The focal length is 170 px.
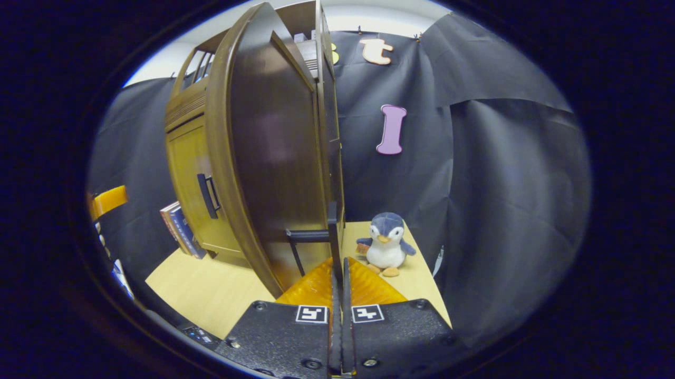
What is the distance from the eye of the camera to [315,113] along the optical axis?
282 millimetres

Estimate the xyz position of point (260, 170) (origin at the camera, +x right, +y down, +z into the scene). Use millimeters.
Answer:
(-56, -19, 111)

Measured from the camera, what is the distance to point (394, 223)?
0.415 m

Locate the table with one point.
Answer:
(211, 289)

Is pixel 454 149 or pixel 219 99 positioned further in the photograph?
pixel 454 149

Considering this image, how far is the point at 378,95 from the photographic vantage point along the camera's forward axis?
0.705 m

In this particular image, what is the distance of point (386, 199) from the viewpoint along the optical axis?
2.978 ft

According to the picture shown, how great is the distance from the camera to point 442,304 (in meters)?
0.293

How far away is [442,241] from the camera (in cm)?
87.7

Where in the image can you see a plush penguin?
(386, 245)

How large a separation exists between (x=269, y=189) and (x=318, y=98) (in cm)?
25.8

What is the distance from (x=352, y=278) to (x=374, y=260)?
429mm

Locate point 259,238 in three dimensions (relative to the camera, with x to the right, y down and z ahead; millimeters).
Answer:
(-54, 35, 102)

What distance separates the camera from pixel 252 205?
0.326 feet

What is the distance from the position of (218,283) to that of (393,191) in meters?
0.960

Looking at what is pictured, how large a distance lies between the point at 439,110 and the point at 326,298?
102.0 centimetres

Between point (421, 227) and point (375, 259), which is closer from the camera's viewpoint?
point (375, 259)

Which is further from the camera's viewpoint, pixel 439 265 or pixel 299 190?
pixel 439 265

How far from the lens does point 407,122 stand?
0.748m
